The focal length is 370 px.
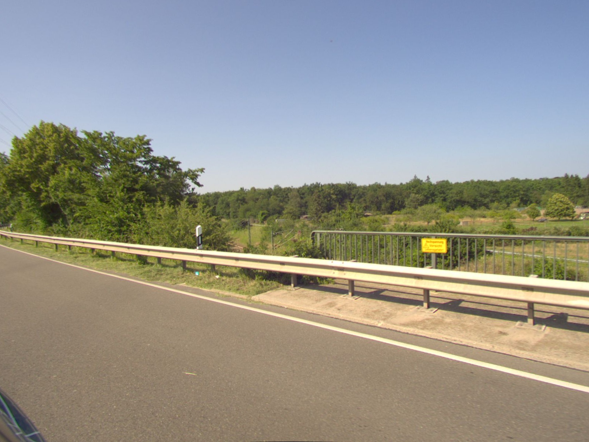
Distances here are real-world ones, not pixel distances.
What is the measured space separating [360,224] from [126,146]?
193 feet

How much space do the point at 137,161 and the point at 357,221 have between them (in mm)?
53940

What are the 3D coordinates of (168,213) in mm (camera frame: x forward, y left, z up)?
(17216, 5921, 341)

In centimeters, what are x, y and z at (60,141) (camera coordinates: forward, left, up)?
(2949, 1878, 623)

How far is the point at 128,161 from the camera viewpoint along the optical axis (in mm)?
23540

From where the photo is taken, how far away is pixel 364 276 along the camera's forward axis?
61134 mm

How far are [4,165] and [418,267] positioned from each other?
35145 millimetres

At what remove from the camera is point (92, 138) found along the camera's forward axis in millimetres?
23504

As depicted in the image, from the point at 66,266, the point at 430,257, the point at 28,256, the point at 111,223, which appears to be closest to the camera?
the point at 66,266

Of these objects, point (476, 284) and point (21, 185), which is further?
point (476, 284)

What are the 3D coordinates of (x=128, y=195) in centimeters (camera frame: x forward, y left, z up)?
(2156, 974, 147)

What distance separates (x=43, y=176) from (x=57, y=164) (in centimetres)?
149

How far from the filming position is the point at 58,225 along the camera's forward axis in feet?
98.6

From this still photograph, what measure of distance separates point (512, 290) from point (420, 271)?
137ft

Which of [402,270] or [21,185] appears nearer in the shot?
[402,270]

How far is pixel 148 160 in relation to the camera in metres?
25.4

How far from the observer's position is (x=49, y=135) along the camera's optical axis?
29683 mm

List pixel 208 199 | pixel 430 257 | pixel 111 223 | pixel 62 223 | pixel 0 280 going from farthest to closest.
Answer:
1. pixel 208 199
2. pixel 430 257
3. pixel 62 223
4. pixel 111 223
5. pixel 0 280

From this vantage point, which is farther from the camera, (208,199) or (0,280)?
(208,199)

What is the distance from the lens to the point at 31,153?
2917cm

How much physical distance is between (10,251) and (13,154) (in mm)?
16459

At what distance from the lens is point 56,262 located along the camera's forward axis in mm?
13164

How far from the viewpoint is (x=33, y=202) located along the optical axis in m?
31.5
